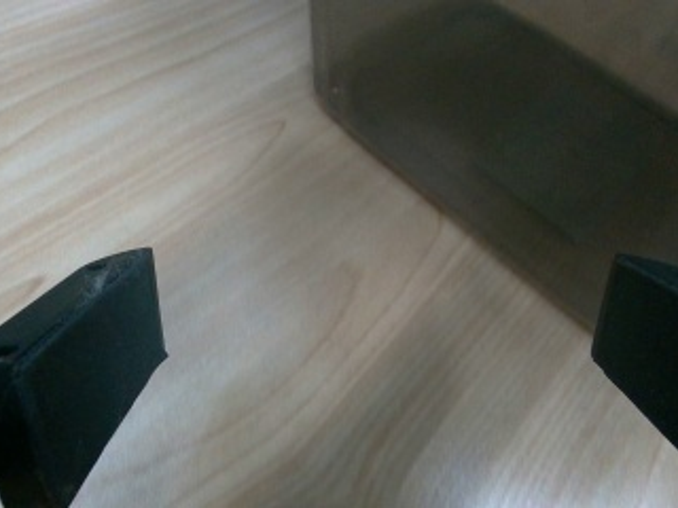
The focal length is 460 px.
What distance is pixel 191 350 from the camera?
0.13 meters

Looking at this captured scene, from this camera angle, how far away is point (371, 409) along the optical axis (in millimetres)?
130

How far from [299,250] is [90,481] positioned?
85mm

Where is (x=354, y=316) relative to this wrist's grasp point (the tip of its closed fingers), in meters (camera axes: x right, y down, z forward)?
(-0.004, 0.012, 0.029)

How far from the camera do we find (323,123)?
7.10 inches

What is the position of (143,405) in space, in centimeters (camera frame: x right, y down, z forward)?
(-5.3, 4.1, 12.3)

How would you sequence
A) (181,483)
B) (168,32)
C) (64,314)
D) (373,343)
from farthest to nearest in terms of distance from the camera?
(168,32) → (373,343) → (181,483) → (64,314)

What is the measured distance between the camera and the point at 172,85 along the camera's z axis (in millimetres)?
181

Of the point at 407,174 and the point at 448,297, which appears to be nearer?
the point at 448,297

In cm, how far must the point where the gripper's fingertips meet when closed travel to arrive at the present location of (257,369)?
4.5

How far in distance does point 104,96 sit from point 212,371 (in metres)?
0.12

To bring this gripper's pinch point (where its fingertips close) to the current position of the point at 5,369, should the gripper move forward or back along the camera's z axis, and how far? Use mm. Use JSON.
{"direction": "back", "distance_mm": 59}

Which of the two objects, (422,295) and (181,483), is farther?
(422,295)

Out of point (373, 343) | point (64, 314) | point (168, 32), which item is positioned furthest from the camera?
point (168, 32)

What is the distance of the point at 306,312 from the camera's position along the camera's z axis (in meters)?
0.14

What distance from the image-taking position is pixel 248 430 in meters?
0.12

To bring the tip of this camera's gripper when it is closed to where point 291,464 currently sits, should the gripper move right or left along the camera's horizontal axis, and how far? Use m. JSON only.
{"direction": "left", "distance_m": 0.021}

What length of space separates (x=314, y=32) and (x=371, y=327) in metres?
0.14

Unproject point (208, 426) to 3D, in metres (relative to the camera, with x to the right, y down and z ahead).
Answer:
(-0.035, 0.046, 0.123)

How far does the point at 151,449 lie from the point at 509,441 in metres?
0.10

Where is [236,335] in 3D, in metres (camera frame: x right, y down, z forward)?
(-0.030, 0.024, 0.136)

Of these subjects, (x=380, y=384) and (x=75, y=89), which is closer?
(x=380, y=384)

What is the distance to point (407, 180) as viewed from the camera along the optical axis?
0.17m

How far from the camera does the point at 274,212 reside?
158mm

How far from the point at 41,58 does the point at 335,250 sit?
0.468 ft

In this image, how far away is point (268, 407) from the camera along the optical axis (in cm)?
12.7

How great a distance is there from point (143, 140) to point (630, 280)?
15.6cm
